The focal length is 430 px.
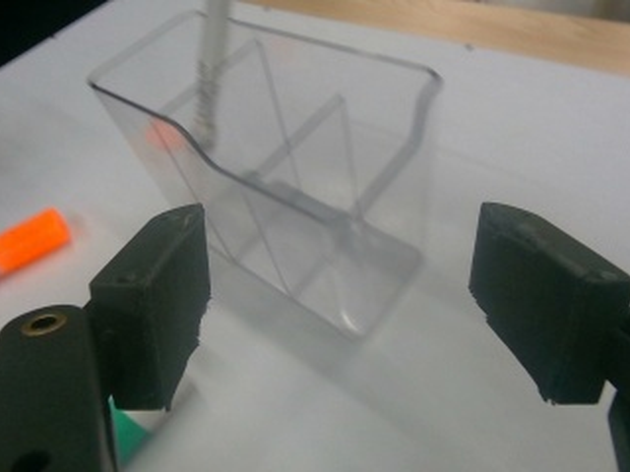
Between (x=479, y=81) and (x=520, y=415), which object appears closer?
(x=520, y=415)

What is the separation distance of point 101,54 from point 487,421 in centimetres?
44.3

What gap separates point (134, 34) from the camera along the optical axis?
1.386 feet

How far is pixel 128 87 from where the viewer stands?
184 mm

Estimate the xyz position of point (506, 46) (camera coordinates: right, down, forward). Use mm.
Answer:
(156, -154, 347)

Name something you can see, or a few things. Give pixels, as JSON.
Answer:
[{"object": "organizer", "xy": [288, 185]}]

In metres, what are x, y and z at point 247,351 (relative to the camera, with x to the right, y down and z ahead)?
(-0.032, 0.054, 0.199)

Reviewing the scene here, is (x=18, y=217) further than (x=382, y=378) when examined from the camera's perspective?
Yes

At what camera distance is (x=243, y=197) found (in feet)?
0.49

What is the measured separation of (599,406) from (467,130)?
16.6 centimetres

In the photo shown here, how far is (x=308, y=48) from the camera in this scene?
6.51 inches

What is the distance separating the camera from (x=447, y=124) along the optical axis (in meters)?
0.27

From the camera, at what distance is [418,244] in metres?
0.20

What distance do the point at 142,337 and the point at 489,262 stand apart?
7.1 cm

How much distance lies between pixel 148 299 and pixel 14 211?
0.28m

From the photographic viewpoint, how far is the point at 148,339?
70mm

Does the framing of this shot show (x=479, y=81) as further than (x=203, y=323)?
Yes

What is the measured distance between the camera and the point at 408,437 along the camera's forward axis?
0.17m
